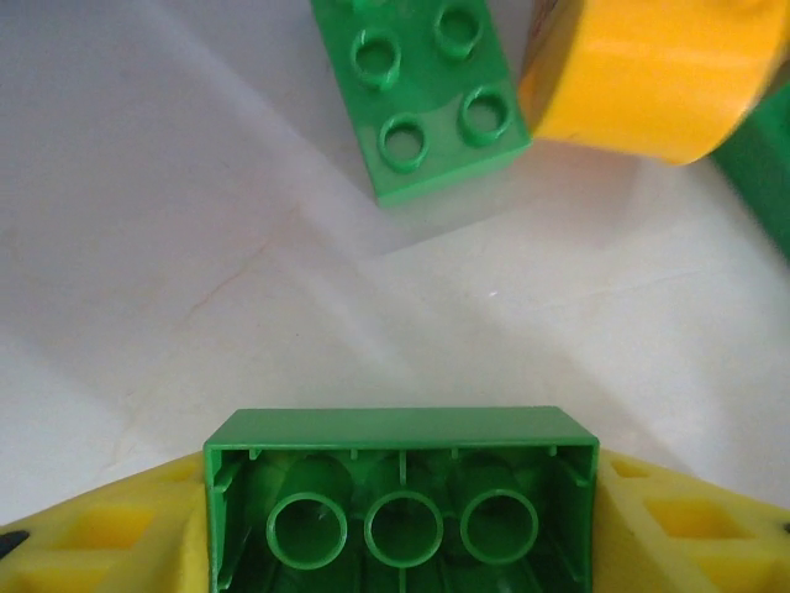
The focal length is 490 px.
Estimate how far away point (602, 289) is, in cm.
11.3
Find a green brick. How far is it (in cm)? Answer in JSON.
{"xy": [421, 67], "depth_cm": 8.8}
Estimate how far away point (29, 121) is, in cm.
10.9
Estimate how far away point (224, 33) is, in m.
0.108
